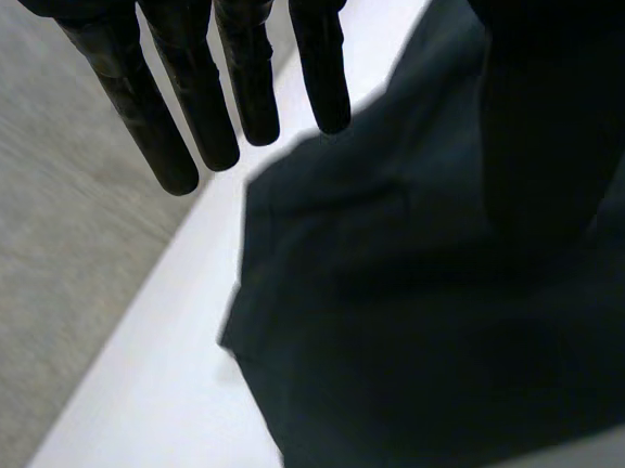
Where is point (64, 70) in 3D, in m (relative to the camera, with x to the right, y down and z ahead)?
(-0.300, -0.198, 0.518)

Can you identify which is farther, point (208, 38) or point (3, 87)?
point (208, 38)

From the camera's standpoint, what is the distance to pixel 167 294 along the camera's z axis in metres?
0.441

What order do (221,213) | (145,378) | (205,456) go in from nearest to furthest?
(205,456) < (145,378) < (221,213)

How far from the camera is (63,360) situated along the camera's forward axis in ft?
1.606

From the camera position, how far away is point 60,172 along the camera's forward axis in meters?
0.505

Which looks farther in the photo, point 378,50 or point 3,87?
point 3,87

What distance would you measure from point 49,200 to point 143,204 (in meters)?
0.106

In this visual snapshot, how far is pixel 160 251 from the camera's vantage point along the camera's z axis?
1.854 feet

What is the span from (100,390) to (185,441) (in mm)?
226

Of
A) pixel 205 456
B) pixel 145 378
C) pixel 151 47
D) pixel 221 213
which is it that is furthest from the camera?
pixel 151 47

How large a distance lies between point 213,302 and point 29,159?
0.320 meters

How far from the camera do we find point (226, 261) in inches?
14.39

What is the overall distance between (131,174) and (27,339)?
22.5 centimetres

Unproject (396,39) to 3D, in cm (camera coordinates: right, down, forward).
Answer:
(7.4, -17.1, 37.2)

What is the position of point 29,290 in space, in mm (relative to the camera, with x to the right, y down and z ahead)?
(-315, 64, 477)

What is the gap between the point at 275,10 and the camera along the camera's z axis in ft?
2.331

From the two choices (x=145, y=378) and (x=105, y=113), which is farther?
(x=105, y=113)

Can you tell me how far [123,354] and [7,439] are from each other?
6.41 inches

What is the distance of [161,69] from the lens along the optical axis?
1.912 feet

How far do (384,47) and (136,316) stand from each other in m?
0.388

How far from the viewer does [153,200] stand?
567mm

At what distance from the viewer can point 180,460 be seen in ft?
0.783
